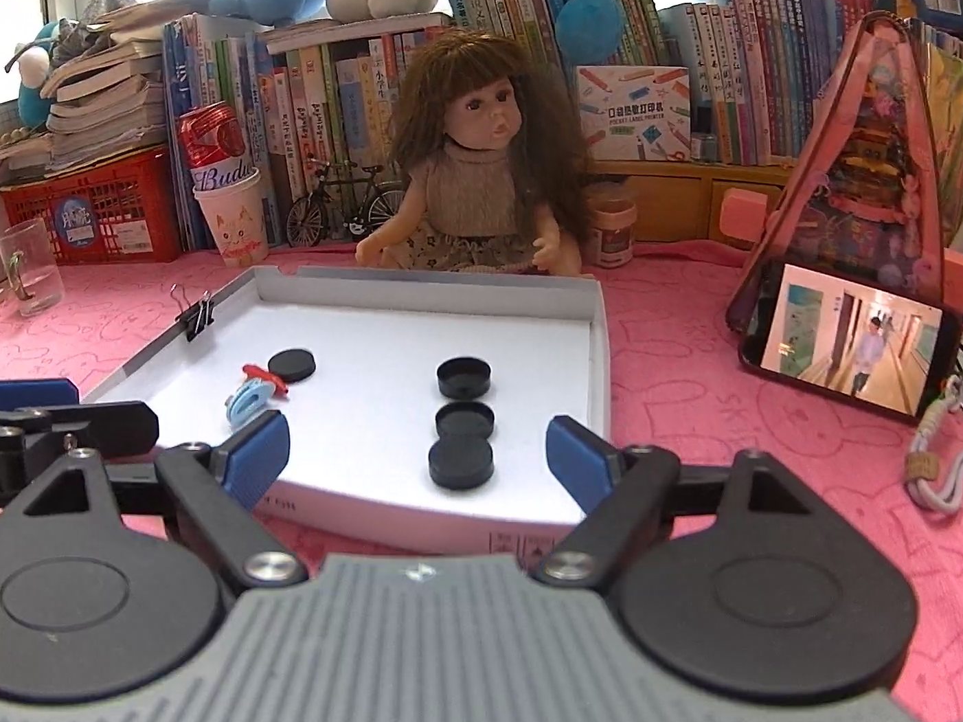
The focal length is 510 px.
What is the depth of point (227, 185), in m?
0.509
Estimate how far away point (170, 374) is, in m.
0.347
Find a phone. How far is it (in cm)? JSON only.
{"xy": [831, 334], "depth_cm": 25.9}
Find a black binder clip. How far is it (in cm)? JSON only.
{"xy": [197, 313], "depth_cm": 37.5}
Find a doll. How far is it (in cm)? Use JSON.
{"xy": [488, 149], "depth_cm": 43.1}
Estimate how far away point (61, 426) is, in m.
0.136
